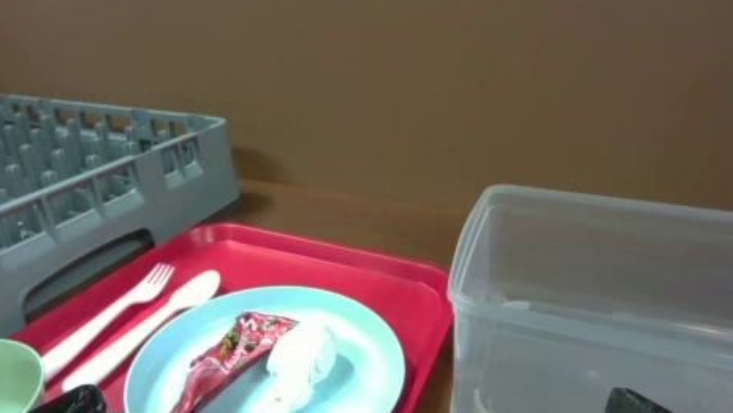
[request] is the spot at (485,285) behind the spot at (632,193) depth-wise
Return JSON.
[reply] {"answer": false}
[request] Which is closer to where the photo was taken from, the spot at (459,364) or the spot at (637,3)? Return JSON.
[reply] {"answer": "spot at (459,364)"}
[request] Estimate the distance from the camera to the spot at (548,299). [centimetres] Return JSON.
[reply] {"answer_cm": 43.8}
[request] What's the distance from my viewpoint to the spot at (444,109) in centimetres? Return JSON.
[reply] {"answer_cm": 59.4}
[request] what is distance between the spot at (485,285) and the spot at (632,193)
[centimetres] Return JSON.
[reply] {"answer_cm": 25.0}
